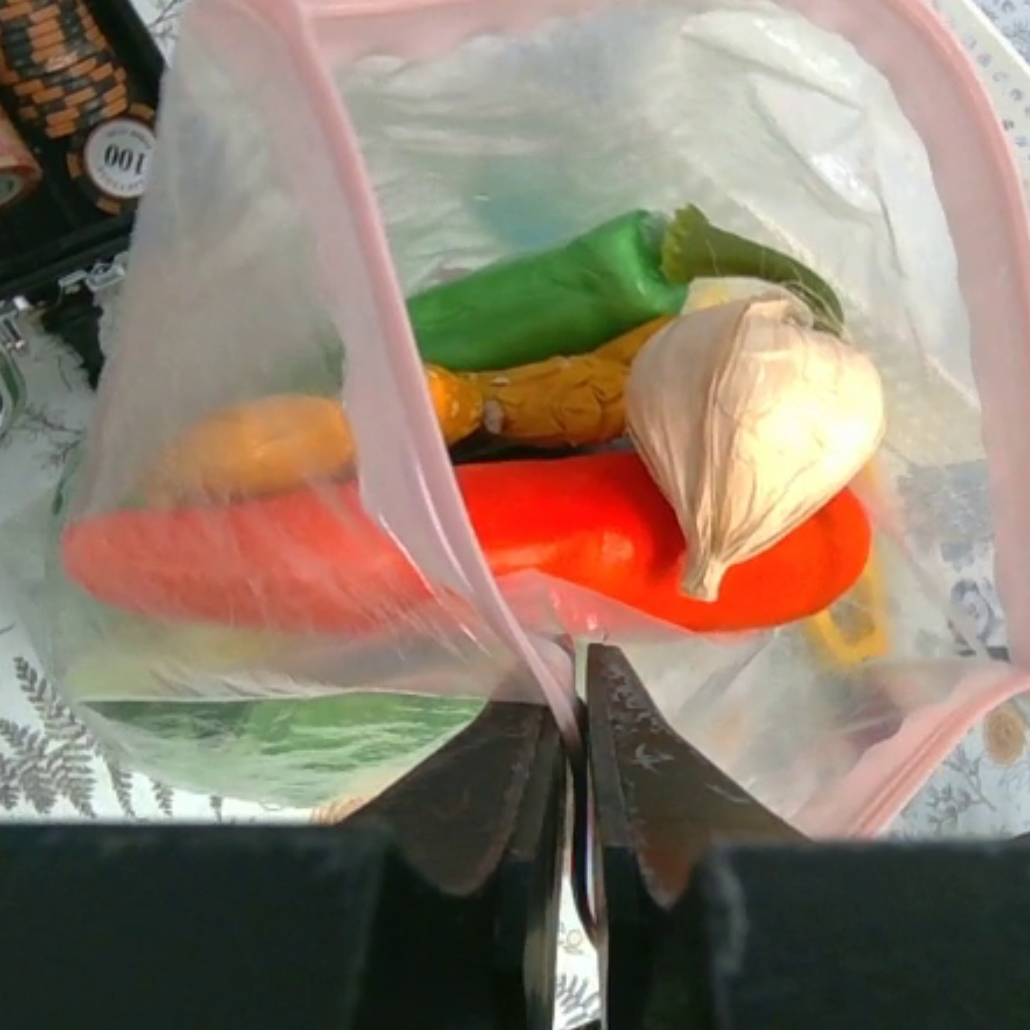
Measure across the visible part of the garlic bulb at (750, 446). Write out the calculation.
Real size ≈ 4.1 cm
Edge pixels: (655, 335), (810, 515)
Size in the image = √((810 − 655)² + (515 − 335)²) = 238 px
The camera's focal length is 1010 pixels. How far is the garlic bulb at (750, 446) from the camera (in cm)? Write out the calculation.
Distance from the camera = focal length × real size / size in the image = 1010 × 4.1 / 238 = 17.4 cm
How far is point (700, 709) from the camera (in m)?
0.18
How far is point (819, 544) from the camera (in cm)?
18.4
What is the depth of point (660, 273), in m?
0.18
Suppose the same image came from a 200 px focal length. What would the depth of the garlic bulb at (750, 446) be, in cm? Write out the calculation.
Distance from the camera = focal length × real size / size in the image = 200 × 4.1 / 238 = 3.4 cm
